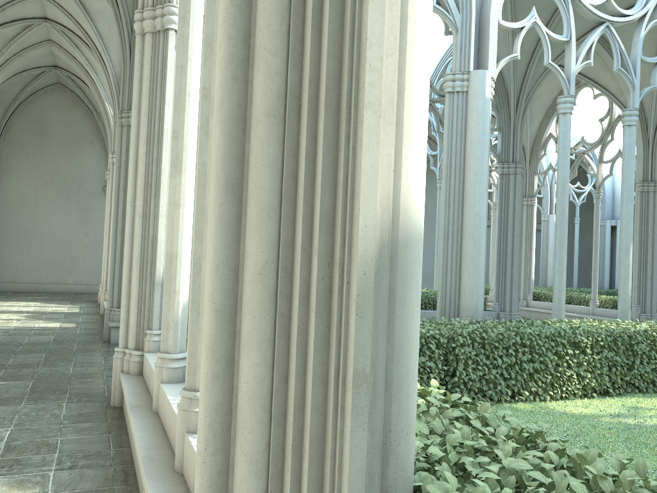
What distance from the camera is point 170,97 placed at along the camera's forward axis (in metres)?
5.72

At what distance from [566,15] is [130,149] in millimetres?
6268

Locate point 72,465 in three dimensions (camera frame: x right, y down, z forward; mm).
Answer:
(-1853, 1583, 4123)

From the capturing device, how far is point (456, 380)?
5.99m

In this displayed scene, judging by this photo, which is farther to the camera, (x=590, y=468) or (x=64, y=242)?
(x=64, y=242)

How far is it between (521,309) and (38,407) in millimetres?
16242

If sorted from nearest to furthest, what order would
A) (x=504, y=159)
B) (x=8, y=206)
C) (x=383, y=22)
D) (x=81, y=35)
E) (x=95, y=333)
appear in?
(x=383, y=22), (x=95, y=333), (x=504, y=159), (x=81, y=35), (x=8, y=206)

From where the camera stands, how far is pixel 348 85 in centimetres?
142

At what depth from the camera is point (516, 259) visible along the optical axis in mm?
13177

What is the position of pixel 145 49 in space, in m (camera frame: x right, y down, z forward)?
(-1.87, -2.02, 5.83)

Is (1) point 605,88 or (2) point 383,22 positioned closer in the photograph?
(2) point 383,22

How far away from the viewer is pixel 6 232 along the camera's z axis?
20550mm

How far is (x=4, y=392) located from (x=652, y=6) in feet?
33.6

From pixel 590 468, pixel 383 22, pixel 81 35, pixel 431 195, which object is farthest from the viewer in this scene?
pixel 431 195

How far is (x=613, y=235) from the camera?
86.6 feet

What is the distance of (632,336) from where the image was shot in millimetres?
7181

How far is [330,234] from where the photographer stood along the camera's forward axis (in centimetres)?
144

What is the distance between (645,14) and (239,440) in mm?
9654

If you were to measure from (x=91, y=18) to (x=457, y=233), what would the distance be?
35.1 feet

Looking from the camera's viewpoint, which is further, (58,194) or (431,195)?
(431,195)

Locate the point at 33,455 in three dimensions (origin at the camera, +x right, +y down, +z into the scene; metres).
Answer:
(-2.22, 1.57, 4.28)

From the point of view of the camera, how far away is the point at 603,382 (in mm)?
6886

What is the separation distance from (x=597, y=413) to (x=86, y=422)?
16.9 feet
